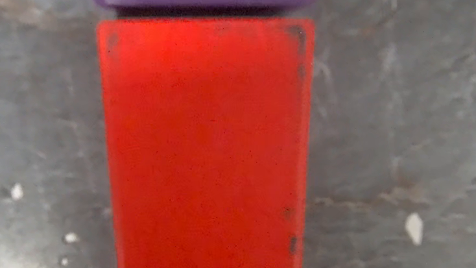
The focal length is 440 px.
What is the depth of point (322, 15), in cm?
7.3
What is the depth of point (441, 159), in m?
0.082
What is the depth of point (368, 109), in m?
0.078
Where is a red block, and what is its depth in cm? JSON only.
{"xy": [202, 84], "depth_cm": 5.9}
